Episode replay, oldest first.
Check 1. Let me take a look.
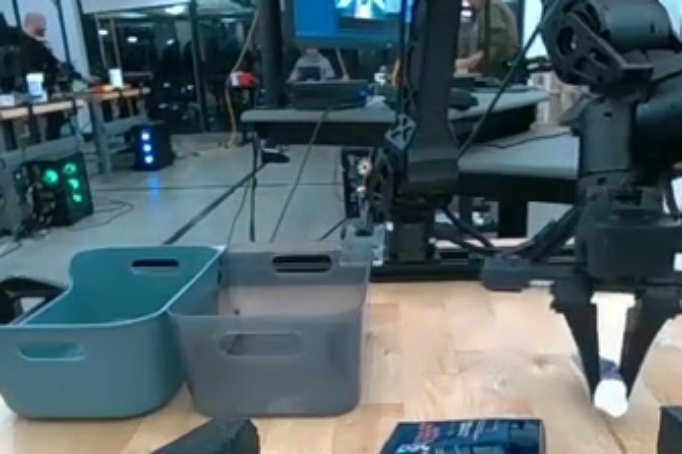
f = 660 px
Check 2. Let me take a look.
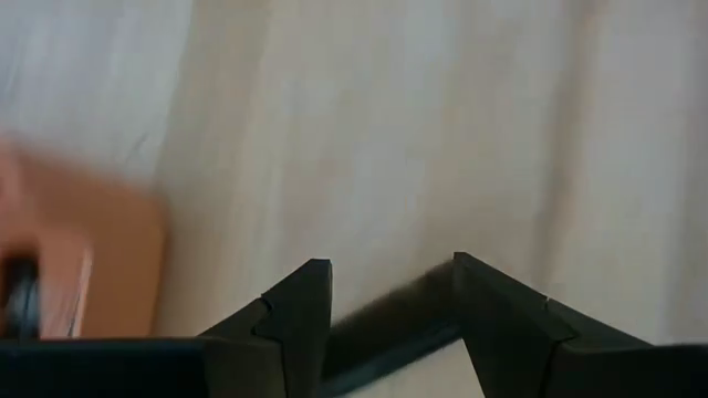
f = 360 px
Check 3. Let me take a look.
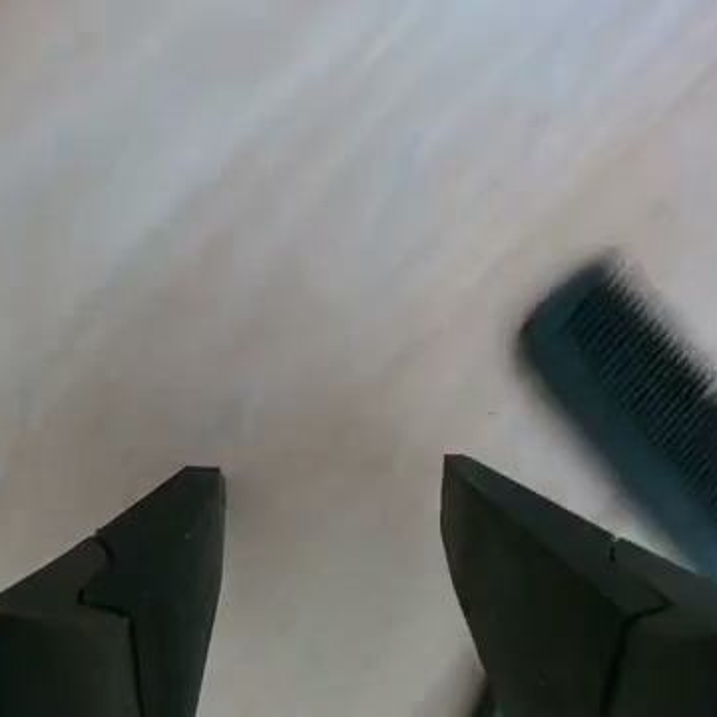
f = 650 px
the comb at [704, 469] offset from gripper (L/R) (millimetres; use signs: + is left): -79
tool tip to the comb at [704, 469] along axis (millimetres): 20
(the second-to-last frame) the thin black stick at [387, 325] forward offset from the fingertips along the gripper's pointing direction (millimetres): 30
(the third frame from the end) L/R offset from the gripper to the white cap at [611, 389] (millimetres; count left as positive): -139
